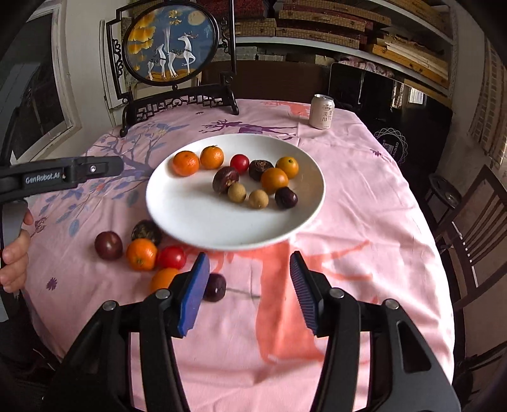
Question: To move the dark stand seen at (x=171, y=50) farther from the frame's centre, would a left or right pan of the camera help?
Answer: right

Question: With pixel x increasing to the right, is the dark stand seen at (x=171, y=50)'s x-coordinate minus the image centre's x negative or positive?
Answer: negative

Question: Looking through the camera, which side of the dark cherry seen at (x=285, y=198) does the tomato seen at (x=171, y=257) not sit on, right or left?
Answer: right

